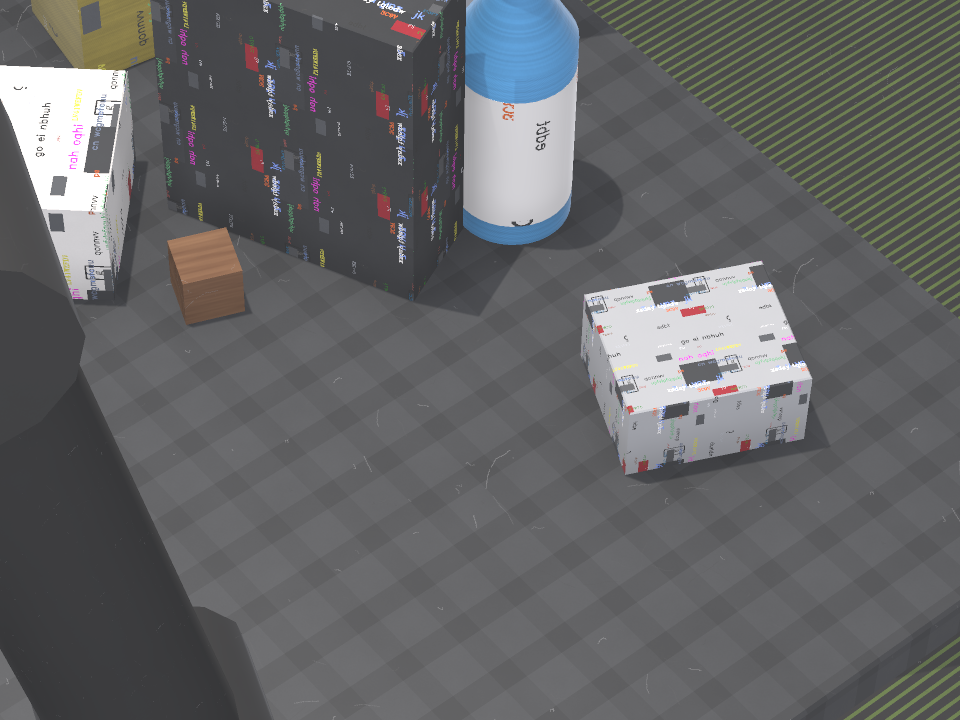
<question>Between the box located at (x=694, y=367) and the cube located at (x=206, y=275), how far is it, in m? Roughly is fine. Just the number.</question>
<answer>0.3</answer>
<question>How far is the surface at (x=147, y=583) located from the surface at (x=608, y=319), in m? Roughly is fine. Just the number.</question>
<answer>0.5</answer>
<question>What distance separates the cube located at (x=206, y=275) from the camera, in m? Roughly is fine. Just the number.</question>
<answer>1.8</answer>
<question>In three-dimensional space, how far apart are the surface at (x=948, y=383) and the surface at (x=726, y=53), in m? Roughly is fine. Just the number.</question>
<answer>1.3</answer>
